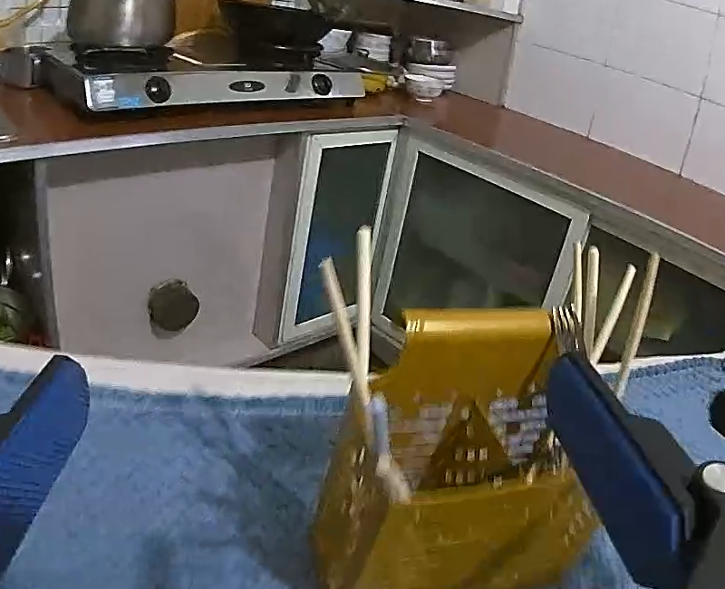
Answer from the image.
For this image, is the camera closer to pixel (427, 523) or not, when compared with pixel (494, 41)?
Options: Yes | No
Yes

Report the depth value at pixel (142, 59).
Options: 103.4 centimetres | 52.2 centimetres
103.4 centimetres

Could you tell me how far apart pixel (494, 41) and pixel (427, 523) really are?
Options: 301.3 centimetres | 181.1 centimetres
181.1 centimetres

Which of pixel (108, 32) and pixel (634, 538) is at the greater distance from the camera?
Options: pixel (634, 538) | pixel (108, 32)
pixel (108, 32)

What distance separates pixel (227, 359) from the camera?
Options: 80.8 centimetres | 143.8 centimetres | 45.4 centimetres
143.8 centimetres

I want to know how far pixel (421, 91) is from the camera.
Options: 319.7 centimetres | 164.8 centimetres | 84.9 centimetres | 620.2 centimetres
164.8 centimetres

I'd like to know the distance between pixel (421, 91) and pixel (108, 32).
Options: 196.6 centimetres | 99.7 centimetres | 50.6 centimetres | 25.7 centimetres
99.7 centimetres

